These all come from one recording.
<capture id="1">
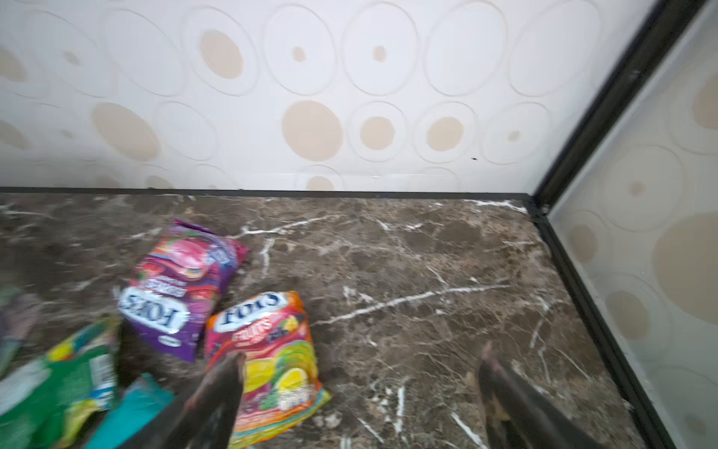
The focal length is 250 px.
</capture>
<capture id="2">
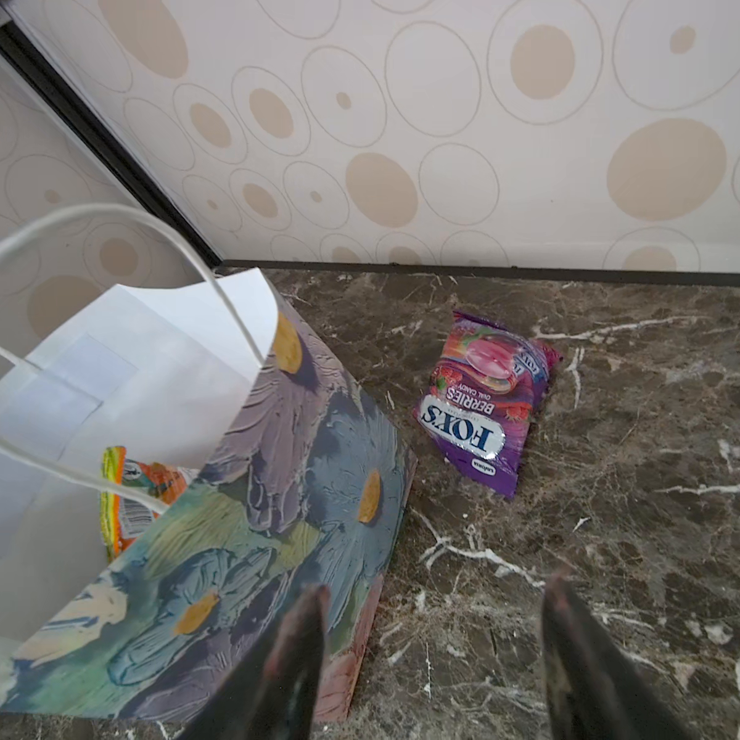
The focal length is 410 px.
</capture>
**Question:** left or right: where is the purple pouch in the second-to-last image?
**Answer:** Left

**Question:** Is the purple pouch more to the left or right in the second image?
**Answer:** Right

